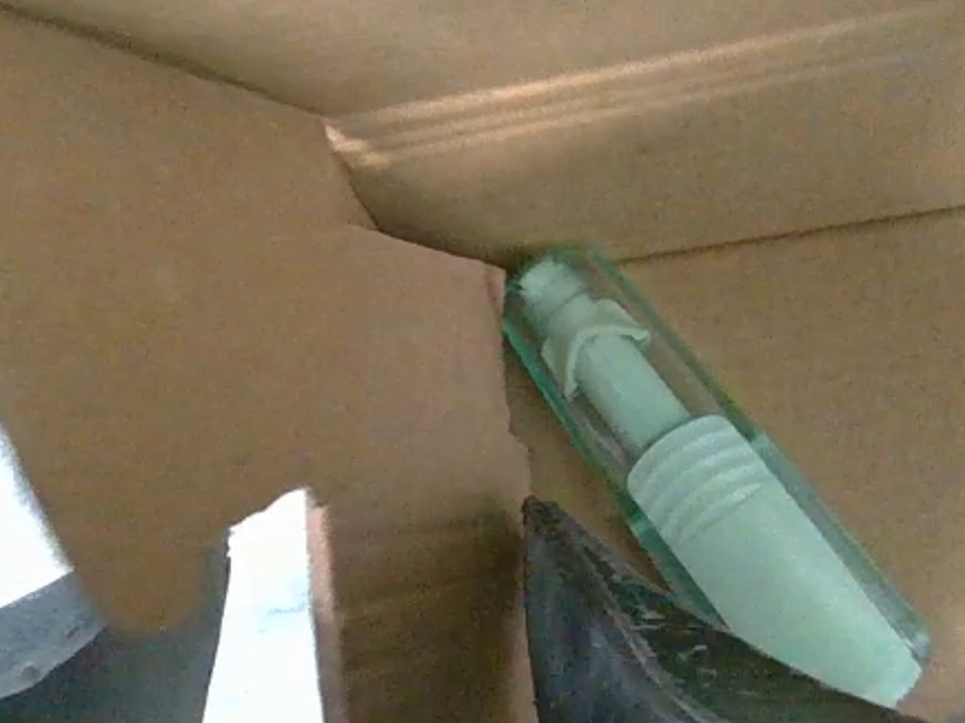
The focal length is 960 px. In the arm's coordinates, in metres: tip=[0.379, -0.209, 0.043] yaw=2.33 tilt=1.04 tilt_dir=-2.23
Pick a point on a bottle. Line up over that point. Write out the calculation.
Bottle: pixel (753, 551)
Spot straight below the gripper: (375, 512)
Offset right in the image ≈ 0.056 m
Offset up in the image ≈ -0.005 m
Image right, in the arm's axes = (cos(yaw), sin(yaw)) = (cos(2.33), sin(2.33)) = (-0.688, 0.725)
Image up, in the arm's axes = (-sin(yaw), cos(yaw)) = (-0.725, -0.688)
Move = offset right · image right + offset up · image up = 0.056 · (-0.688, 0.725) + (-0.005) · (-0.725, -0.688) = (-0.035, 0.044) m
Target = tip + move = (0.379, -0.209) + (-0.035, 0.044) = (0.344, -0.165) m
Length of the move = √((-0.035)² + 0.044²) = 0.056 m
Lined up before moving (within 0.02 m)? 0.056 ≥ 0.02, so no
